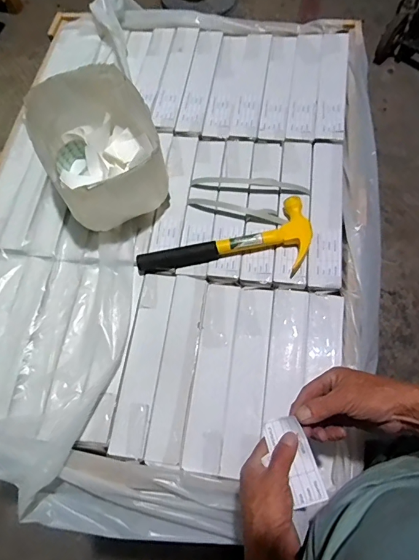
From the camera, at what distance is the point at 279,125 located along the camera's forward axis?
33.22 inches

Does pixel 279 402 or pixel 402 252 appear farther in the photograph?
pixel 402 252

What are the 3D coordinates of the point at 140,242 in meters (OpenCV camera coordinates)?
(-0.133, -0.073, 0.760)

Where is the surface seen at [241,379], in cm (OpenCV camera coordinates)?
(5.4, 16.5, 65.7)

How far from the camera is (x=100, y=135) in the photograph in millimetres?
800

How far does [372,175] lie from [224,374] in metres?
0.489

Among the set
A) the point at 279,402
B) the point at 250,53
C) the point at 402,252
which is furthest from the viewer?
the point at 402,252

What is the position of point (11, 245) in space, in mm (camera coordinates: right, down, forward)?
(-387, -68, 773)

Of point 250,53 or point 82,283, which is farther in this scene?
point 250,53

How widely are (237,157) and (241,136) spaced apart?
0.200 feet

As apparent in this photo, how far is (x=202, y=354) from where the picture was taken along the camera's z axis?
26.51 inches

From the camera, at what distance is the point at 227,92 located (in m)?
0.889

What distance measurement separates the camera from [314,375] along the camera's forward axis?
65.2 centimetres

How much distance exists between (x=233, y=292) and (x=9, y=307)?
1.354 ft

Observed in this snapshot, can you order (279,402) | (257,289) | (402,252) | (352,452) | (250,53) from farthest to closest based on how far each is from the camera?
(402,252)
(250,53)
(257,289)
(279,402)
(352,452)

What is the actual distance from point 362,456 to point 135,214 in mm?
553

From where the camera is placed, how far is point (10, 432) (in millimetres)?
644

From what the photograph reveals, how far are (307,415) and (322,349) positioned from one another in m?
0.227

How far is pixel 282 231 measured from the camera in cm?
70.9

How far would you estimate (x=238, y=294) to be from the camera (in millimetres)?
712

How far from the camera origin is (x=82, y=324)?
2.335 feet

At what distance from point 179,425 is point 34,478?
0.232 metres
